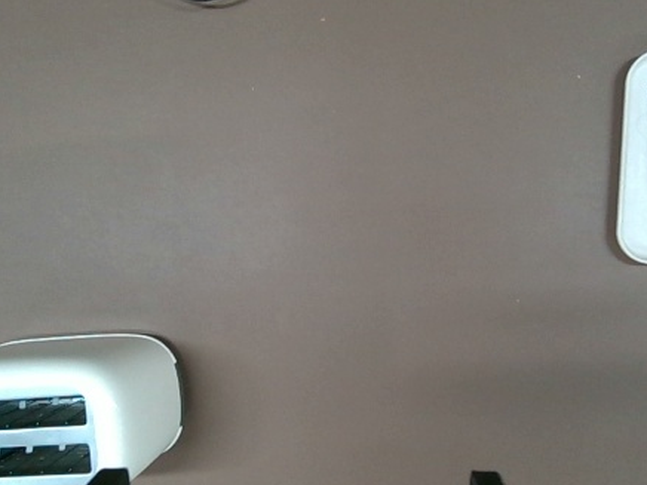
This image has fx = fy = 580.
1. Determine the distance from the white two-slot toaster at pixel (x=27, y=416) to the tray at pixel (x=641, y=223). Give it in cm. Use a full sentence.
The estimated distance from the tray at pixel (x=641, y=223) to the white two-slot toaster at pixel (x=27, y=416) is 63.9 centimetres.
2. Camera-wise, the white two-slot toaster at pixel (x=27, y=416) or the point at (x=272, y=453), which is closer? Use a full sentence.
Of the white two-slot toaster at pixel (x=27, y=416) and the point at (x=272, y=453), the lower depth value goes to the white two-slot toaster at pixel (x=27, y=416).
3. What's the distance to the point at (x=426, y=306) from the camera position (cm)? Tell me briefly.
The depth of the point at (x=426, y=306) is 61.2 centimetres.
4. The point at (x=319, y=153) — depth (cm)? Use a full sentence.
Measured from the camera, the point at (x=319, y=153) is 62.5 centimetres away.
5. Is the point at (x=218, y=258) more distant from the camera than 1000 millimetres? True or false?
False.
